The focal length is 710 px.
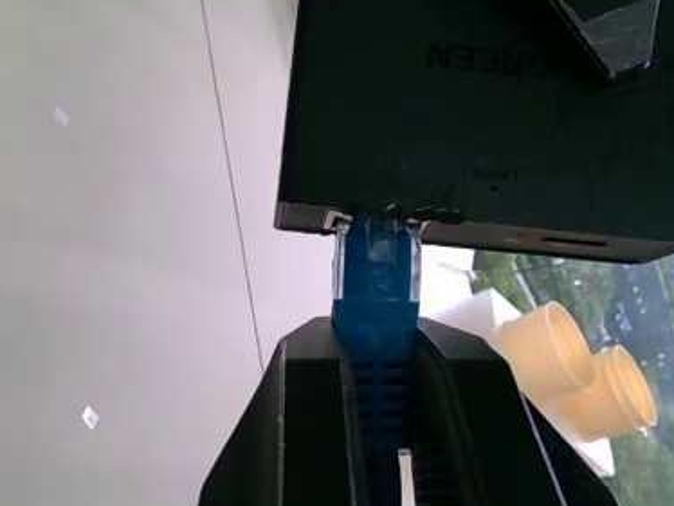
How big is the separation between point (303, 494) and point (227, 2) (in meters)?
0.393

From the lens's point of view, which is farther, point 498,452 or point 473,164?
point 473,164

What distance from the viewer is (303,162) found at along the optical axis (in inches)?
3.73

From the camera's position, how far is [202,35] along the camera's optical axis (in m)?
0.370

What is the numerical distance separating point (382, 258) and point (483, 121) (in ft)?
0.082

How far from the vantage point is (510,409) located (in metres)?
0.073

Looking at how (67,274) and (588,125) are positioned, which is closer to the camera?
(588,125)

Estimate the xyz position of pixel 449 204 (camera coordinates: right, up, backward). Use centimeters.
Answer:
(1.5, 0.6, -9.8)

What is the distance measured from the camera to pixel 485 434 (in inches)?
2.72

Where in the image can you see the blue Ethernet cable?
[375,272]

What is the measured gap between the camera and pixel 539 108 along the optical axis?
0.103 metres

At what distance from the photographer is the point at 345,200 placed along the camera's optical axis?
94 mm

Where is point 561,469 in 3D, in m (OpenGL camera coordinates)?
(0.021, -0.021, -0.070)

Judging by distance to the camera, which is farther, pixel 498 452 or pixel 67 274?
pixel 67 274

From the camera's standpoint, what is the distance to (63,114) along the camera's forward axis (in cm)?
24.2

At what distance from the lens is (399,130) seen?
9.7cm

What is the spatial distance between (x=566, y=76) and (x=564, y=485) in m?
0.059
